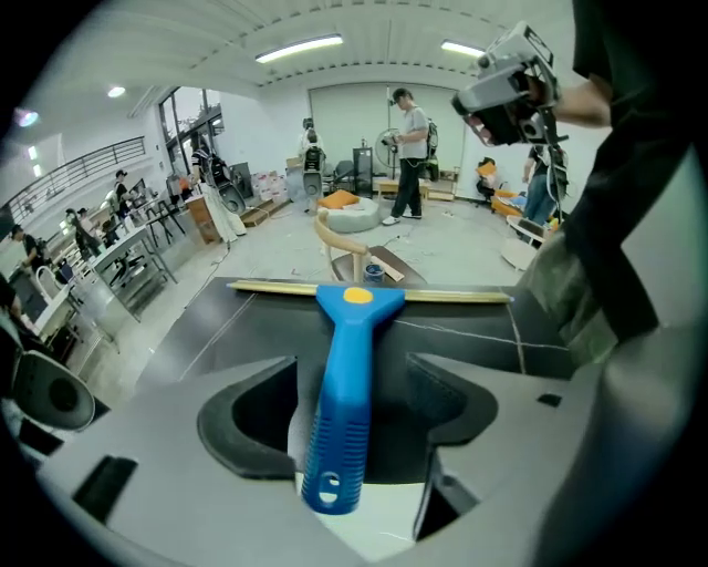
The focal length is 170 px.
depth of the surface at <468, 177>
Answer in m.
2.711 meters from the camera.
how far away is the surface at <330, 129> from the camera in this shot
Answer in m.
2.869 meters from the camera.
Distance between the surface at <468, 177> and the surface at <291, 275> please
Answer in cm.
Close to 380.8 centimeters.
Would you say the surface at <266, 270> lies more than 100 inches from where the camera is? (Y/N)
N
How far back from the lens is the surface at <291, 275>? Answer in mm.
Somewhere near 1430 millimeters.
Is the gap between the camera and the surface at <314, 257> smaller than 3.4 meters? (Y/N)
Y
